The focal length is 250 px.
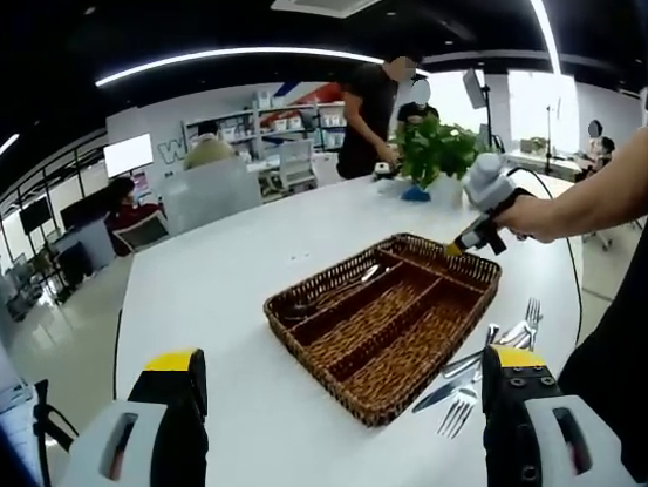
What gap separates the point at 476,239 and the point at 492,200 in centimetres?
6.6

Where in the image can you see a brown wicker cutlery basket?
[423,371]

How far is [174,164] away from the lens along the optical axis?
4217 millimetres

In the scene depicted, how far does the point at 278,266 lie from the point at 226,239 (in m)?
0.311

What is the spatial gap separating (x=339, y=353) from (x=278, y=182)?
289.9 centimetres

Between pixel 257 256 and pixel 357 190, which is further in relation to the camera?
pixel 357 190

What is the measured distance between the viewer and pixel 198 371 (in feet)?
0.295

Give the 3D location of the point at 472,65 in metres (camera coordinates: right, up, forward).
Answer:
(3.170, 3.905, 3.589)

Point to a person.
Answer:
(376, 116)

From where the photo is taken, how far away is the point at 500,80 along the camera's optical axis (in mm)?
3299

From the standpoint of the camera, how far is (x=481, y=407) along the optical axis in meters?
0.194

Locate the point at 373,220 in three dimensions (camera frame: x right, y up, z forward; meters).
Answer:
(0.156, 0.075, 0.774)

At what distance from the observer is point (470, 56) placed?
3347 millimetres

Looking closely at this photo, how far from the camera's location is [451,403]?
0.217m

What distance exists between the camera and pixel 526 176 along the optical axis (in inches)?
48.76

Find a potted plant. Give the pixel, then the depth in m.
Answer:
[436,151], 0.716 m

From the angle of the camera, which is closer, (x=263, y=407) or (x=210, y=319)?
(x=263, y=407)

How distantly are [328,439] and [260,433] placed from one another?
7.7cm

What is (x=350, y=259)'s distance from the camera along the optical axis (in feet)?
1.554

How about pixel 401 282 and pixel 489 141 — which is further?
pixel 489 141
